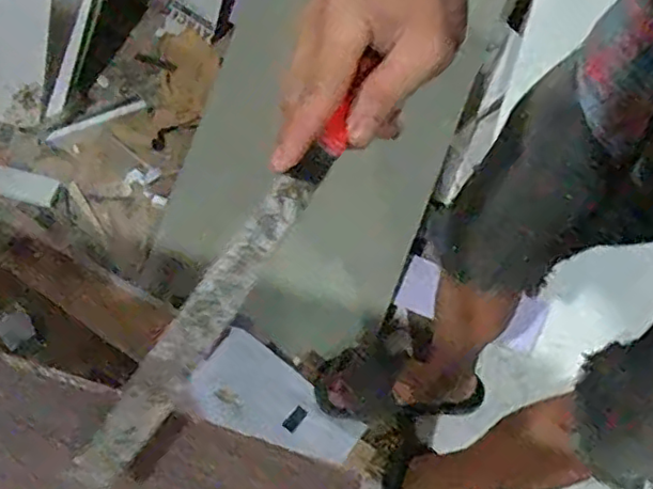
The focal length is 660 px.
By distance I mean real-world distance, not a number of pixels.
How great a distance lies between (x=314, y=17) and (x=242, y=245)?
12.8 cm

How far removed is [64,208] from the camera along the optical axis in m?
1.276

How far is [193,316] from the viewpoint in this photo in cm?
28.4

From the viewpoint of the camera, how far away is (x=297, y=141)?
12.96 inches

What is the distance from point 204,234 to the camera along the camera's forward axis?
1219mm

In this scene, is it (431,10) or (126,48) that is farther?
(126,48)

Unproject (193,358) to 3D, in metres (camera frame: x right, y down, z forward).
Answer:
(-0.057, 0.049, 0.276)

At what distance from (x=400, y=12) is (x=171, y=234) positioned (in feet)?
2.945

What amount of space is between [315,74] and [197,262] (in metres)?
0.902

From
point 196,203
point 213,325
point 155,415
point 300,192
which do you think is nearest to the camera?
point 155,415

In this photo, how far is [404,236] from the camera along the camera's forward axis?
119.1 centimetres

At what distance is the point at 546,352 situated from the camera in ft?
3.964

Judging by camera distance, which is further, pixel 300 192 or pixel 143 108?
pixel 143 108

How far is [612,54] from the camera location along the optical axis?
0.519 meters

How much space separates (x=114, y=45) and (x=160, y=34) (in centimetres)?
10.9

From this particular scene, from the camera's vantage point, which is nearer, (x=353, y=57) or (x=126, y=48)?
(x=353, y=57)

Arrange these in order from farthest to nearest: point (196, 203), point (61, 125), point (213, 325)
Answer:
point (61, 125) > point (196, 203) > point (213, 325)

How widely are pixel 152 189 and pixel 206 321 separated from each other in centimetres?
109.8

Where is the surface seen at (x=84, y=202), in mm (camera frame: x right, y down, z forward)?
(-490, -87, 1288)

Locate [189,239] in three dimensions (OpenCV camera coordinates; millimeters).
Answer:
(-254, -10, 1200)

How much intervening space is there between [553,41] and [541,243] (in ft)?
2.730

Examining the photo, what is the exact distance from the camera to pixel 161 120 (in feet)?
4.644

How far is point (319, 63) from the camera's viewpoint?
336 millimetres
